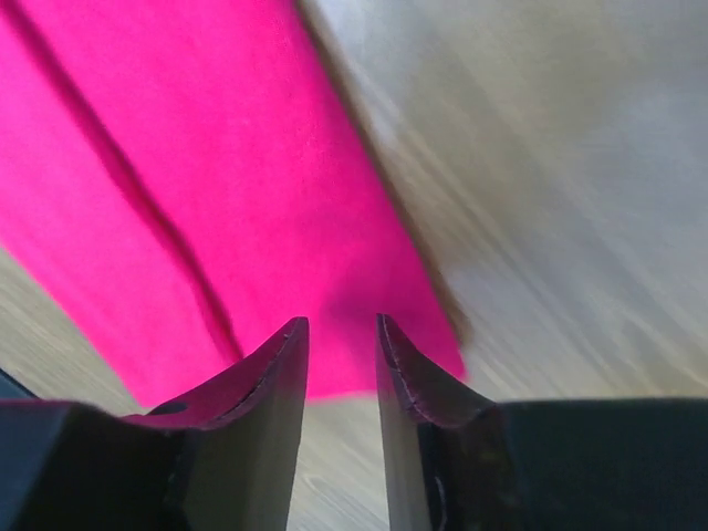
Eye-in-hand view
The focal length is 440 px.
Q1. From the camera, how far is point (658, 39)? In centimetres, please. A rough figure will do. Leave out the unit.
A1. 10

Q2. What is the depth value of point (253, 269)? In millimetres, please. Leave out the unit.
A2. 182

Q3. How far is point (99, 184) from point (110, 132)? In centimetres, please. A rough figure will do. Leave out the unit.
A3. 3

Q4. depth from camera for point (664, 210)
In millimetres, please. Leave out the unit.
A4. 118

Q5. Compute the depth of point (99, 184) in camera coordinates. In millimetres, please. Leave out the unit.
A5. 184

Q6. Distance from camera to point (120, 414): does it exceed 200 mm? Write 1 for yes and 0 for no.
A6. 1

